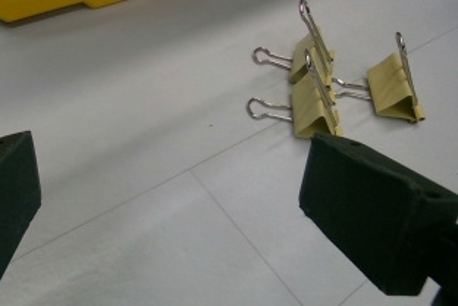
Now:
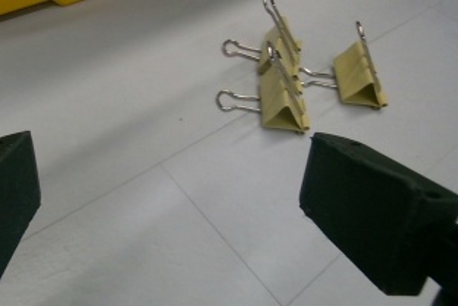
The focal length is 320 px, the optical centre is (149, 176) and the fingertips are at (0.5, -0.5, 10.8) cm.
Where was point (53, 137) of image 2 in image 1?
[81, 139]
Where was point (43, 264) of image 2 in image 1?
[71, 265]
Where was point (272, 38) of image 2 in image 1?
[306, 47]
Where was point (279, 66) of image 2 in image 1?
[315, 74]
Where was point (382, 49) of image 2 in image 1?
[419, 62]
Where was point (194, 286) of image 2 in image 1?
[224, 295]
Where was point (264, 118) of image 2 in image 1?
[297, 127]
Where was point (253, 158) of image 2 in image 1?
[285, 167]
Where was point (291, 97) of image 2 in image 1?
[325, 107]
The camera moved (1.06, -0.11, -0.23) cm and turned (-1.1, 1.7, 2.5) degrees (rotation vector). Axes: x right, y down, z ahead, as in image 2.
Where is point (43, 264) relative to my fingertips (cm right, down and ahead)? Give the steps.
Same point in image 1: (71, 265)
Lens distortion: small
Without the rotation = (71, 265) rotated by (1.1, -1.7, -2.5) degrees = (65, 263)
Shift in x = 65 - 43 = 22 px
Pixels from centre = 65 - 149 = -84 px
Depth = (focal length * move right - pixels from centre * move ahead) / shift = (320 * 1.06 - (-84) * (-0.23)) / 22 = (339.2 - 19.32) / 22 = 319.88 / 22 = 14.5 cm
Right of the camera = (x - centre x) * depth / focal length = (43 - 149) * 14.5 / 320 = -4.8 cm
Down from the camera = (y - centre y) * depth / focal length = (264 - 176) * 14.5 / 320 = 4.0 cm
Offset = (right, down, depth) - fingertips = (-4.8, 4.0, 14.5) - (0.5, -0.5, 10.8) = (-5.3, 4.5, 3.7) cm
Between the fingers? no
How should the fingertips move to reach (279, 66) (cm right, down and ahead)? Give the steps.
Same point in image 1: (315, 74)
Lens distortion: small
Without the rotation = (315, 74) rotated by (1.1, -1.7, -2.5) degrees = (299, 62)
Shift in x = 299 - 279 = 20 px
Pixels from centre = 299 - 149 = 150 px
Depth = (focal length * move right - pixels from centre * move ahead) / shift = (320 * 1.06 - 150 * (-0.23)) / 20 = (339.2 - (-34.5)) / 20 = 373.7 / 20 = 18.7 cm
Right of the camera = (x - centre x) * depth / focal length = (279 - 149) * 18.7 / 320 = 7.6 cm
Down from the camera = (y - centre y) * depth / focal length = (66 - 176) * 18.7 / 320 = -6.4 cm
Offset = (right, down, depth) - fingertips = (7.6, -6.4, 18.7) - (0.5, -0.5, 10.8) = (7.1, -5.9, 7.9) cm
Between the fingers? no
